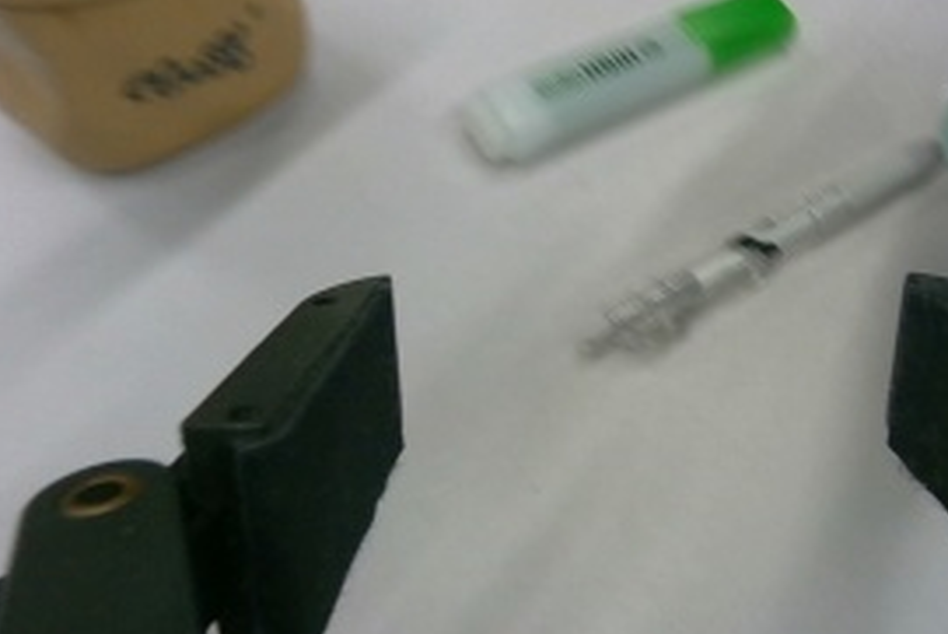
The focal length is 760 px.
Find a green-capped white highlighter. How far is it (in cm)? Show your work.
Position in the image: (631, 71)
Edges: (614, 39), (644, 110)
Size in pixels = √((644 − 614)² + (110 − 39)²) = 77 px
Real size ≈ 2.4 cm
Depth = focal length × real size ÷ size in pixels = 760 × 2.4 ÷ 77 = 23.7 cm
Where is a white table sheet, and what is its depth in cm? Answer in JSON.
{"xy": [547, 516], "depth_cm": 18.6}
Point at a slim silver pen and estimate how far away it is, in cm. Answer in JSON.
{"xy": [753, 250], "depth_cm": 22.0}
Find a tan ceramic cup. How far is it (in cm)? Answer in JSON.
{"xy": [134, 15], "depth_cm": 17.3}
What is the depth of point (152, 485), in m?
0.065
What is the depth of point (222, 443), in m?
0.066
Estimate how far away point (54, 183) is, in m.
0.208
